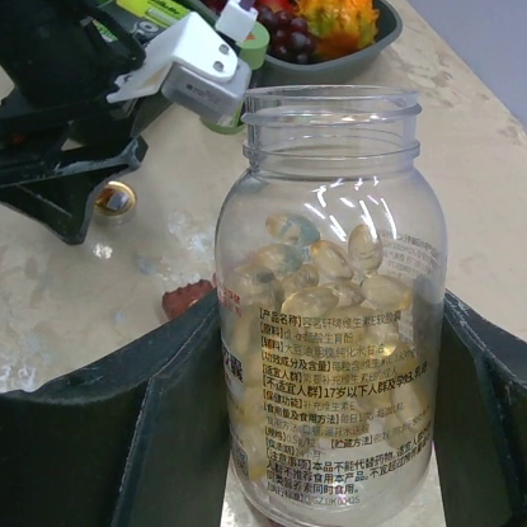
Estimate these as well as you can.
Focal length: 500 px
> Give the distance from the end effector fingertips to the bottle at pixel (332, 234).
(a) 0.06 meters
(b) 0.04 meters
a
